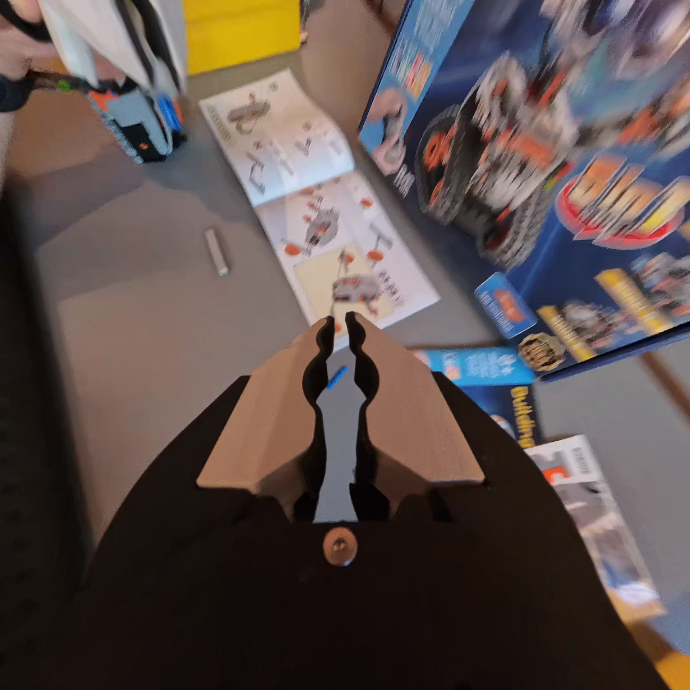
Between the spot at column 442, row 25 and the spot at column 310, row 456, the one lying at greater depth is the spot at column 442, row 25.
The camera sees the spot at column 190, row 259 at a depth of 11.9 inches.
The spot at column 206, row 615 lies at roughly 1.7 inches from the camera.
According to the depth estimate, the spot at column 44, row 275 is 11.6 inches from the camera.
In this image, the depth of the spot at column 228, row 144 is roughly 12.9 inches.
